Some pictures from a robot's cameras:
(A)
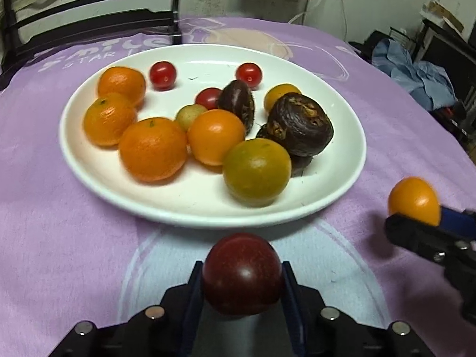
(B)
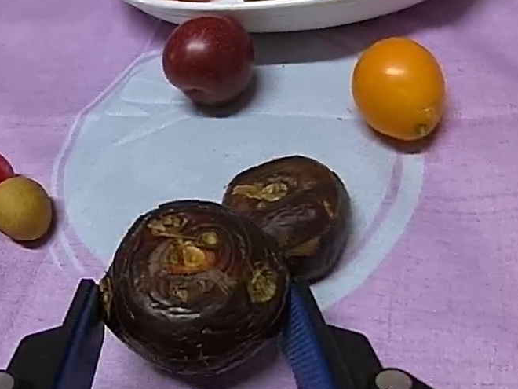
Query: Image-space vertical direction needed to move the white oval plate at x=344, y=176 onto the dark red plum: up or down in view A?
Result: down
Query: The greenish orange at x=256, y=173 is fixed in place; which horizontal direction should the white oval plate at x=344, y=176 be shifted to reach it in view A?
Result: left
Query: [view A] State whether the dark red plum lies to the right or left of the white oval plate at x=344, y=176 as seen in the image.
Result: left
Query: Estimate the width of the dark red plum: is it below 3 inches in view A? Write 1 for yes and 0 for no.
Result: 1
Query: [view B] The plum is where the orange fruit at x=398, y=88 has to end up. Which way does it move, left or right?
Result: left
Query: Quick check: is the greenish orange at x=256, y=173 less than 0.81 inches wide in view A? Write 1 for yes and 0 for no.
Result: 0
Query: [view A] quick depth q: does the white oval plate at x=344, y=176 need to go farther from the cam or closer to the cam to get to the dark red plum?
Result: closer
